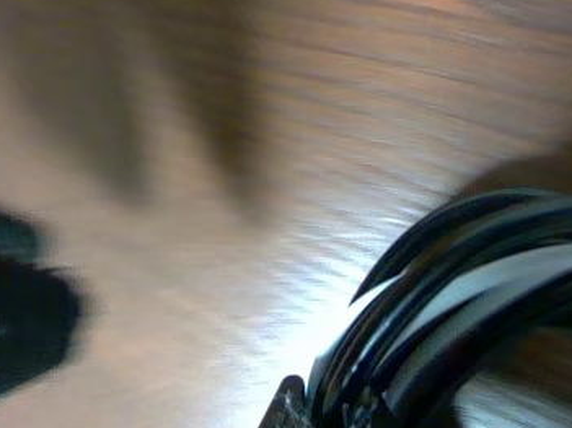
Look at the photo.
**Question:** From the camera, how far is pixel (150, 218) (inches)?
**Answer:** 5.2 inches

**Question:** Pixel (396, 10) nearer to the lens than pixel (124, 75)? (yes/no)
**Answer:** yes

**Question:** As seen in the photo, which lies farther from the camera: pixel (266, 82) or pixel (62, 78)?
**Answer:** pixel (62, 78)

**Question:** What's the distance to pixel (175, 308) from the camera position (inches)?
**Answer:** 5.2 inches

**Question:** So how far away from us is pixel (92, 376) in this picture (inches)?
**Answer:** 5.9 inches

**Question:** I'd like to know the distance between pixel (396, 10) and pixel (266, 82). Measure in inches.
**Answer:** 1.2 inches

